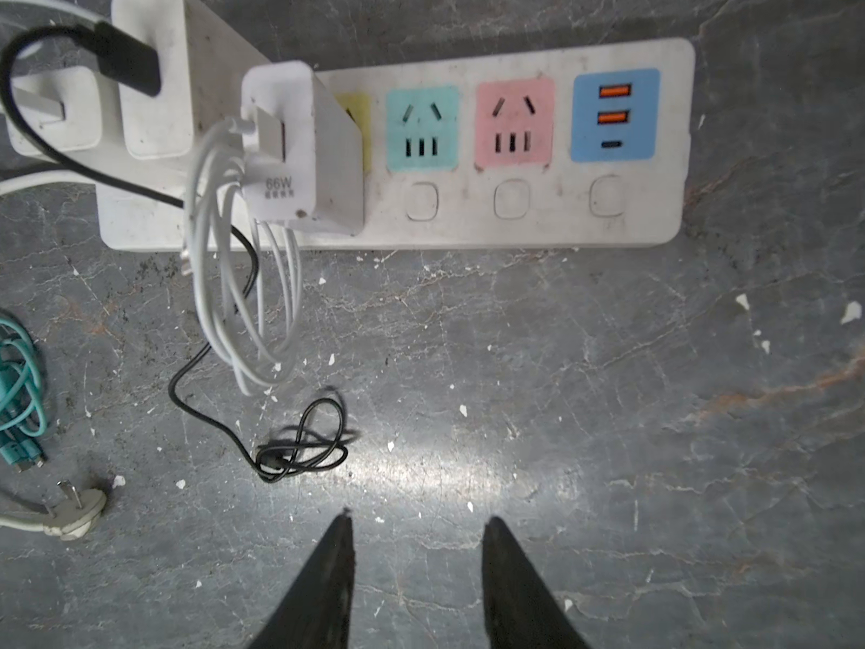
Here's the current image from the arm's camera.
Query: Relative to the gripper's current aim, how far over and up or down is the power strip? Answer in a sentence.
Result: The in-plane displacement between the gripper axis and the power strip amounts to 2.7 cm right and 5.1 cm up.
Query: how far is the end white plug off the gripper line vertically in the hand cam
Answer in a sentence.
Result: In the end effector frame, the vertical misalignment between the approach axis and the end white plug is 9.4 cm up.
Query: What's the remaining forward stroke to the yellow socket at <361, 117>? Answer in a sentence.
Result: In the gripper's forward direction, the gap from the tips to the yellow socket at <361, 117> measures 13.3 cm.
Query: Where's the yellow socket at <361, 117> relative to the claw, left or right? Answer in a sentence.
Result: From the hand's current position, the yellow socket at <361, 117> is to the left.
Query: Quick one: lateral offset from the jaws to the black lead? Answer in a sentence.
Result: The side-to-side move that centers the gripper on the black lead is 9.6 cm left.
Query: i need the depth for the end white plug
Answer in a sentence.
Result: Relative to the camera, the end white plug sits at a depth of 13.0 cm.
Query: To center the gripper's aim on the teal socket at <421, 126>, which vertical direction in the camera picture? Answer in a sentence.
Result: In this camera frame, the fingers aim at the teal socket at <421, 126> once they move up.
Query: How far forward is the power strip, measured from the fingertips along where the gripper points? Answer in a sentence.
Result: The gripper's remaining advance to be level with the power strip is 11.0 cm.
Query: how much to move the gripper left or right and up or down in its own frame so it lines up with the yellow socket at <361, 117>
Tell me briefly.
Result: Go 3.0 cm left and 9.3 cm up.
